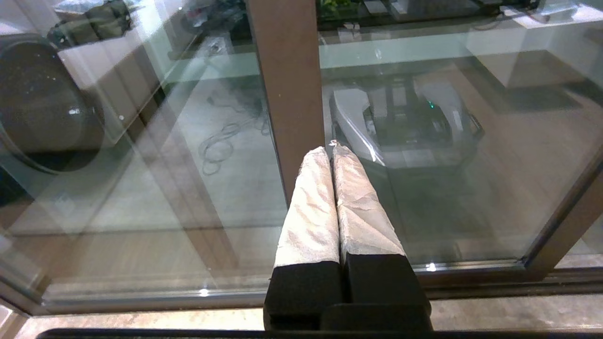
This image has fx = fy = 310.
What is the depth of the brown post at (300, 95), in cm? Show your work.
Actual size ≈ 8.5 cm
Endpoints: (267, 102), (321, 91)
Apparent size = sqrt((321 - 267)^2 + (102 - 91)^2) = 55 px
Depth = focal length * actual size / apparent size = 310 * 8.5 / 55 = 47.9 cm
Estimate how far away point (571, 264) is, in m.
0.955
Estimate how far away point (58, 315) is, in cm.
113.1
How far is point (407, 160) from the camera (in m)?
0.632
